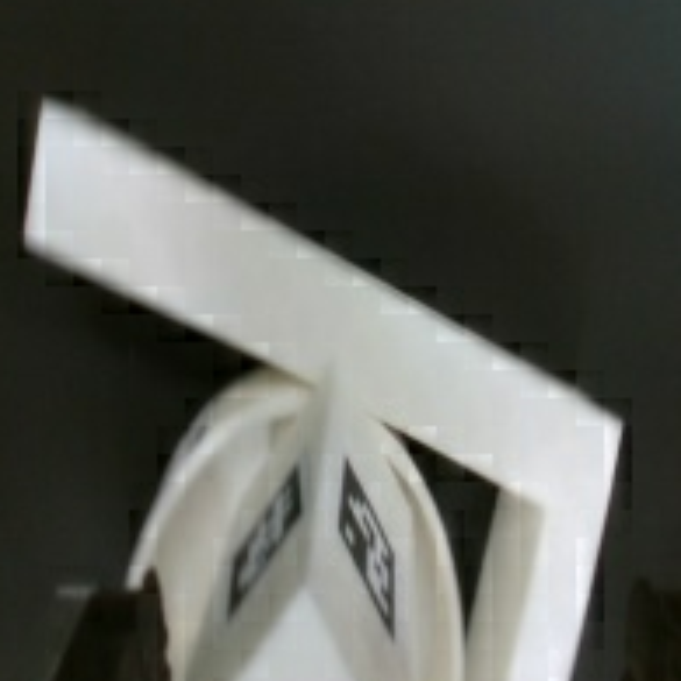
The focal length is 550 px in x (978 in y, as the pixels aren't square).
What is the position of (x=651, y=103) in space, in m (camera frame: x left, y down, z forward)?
(-0.108, -0.047, 0.189)

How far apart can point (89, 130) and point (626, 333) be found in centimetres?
17.7

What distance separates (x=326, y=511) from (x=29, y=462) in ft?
0.38

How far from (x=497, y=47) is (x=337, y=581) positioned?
0.12m

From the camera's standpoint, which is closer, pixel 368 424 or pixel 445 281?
pixel 368 424

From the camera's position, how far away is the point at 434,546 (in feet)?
0.53

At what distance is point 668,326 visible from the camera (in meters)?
0.20

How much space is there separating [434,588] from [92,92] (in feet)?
0.44

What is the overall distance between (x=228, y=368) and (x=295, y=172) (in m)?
0.04

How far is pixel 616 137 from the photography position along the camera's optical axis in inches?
7.44

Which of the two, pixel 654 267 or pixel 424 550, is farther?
pixel 654 267

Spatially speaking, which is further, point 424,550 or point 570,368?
point 570,368

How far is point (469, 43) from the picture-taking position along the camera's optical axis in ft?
0.59

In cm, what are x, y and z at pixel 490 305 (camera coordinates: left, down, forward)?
(-5.2, -0.7, 18.9)

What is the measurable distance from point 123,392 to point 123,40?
0.06m

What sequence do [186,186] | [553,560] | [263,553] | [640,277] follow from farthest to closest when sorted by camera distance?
1. [640,277]
2. [553,560]
3. [186,186]
4. [263,553]

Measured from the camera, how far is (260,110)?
0.17 meters

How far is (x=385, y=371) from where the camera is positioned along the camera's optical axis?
15.6 centimetres

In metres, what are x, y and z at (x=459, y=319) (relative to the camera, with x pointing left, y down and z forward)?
(-0.041, -0.004, 0.189)

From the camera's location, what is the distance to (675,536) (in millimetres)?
206

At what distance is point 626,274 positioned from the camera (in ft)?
0.64

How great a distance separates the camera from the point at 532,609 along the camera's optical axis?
16.9cm

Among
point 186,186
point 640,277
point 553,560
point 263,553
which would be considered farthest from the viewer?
point 640,277
